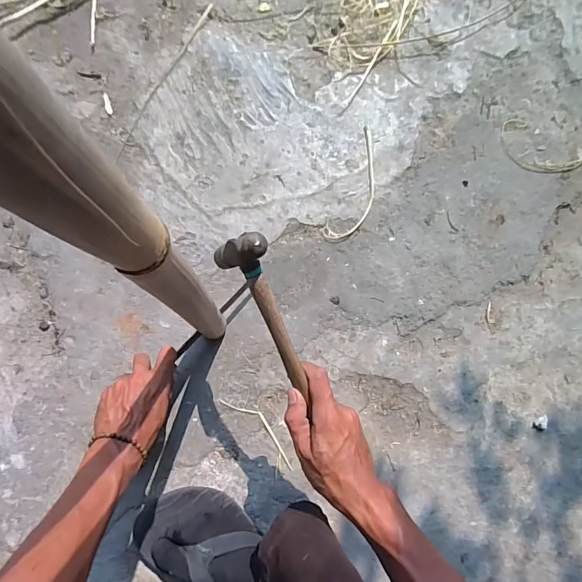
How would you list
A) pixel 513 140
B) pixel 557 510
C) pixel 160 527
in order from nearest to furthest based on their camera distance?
pixel 160 527 < pixel 557 510 < pixel 513 140

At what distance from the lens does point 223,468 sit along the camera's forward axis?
557mm

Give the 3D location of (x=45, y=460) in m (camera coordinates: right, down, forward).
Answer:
(-0.330, 0.233, 0.521)

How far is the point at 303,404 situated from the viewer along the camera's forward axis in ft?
1.312

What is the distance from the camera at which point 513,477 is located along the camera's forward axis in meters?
0.603

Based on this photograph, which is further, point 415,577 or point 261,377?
point 261,377

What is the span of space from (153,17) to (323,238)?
1.410 ft

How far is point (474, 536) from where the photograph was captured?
58.1 centimetres

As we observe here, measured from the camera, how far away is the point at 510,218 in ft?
2.263

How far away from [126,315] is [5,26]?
1.463ft

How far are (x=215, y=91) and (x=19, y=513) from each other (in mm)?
660

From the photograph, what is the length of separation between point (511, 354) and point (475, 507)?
0.251m

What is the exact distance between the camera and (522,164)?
0.705 m

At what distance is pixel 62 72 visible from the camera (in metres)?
0.661

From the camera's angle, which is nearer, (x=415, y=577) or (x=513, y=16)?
(x=415, y=577)

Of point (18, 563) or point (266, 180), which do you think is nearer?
point (18, 563)

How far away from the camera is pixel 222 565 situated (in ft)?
1.514

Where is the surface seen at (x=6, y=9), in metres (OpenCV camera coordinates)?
(-0.408, -0.392, 0.658)

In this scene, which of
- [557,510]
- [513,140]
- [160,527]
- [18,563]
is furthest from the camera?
[513,140]

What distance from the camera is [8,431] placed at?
0.527 meters

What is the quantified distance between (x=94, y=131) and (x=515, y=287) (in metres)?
0.693

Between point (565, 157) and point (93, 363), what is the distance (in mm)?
818

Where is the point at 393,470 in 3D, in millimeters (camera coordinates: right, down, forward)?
(159, 281, 585)
